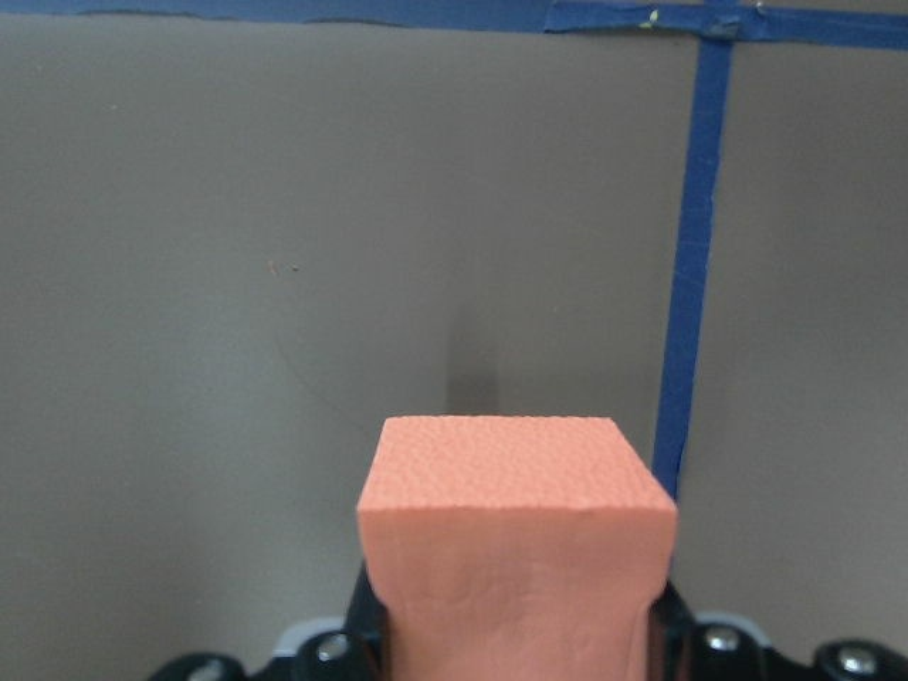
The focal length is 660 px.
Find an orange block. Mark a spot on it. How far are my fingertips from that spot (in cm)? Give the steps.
Where the fingertips would meet: pixel (505, 580), depth ≈ 16.0 cm
Orange block: pixel (518, 532), depth ≈ 12.2 cm
Forward = object depth - fingertip depth = 12.2 - 16.0 = -3.8 cm
Right of the fingertips ≈ -0.1 cm
Down from the fingertips ≈ -2.2 cm
Distance = sqrt(forward^2 + right^2 + down^2) = sqrt((-3.8)^2 + (-0.1)^2 + (-2.2)^2) = 4.4 cm
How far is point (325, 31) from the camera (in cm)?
20.0
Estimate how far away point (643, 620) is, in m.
0.13
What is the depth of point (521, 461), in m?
0.14
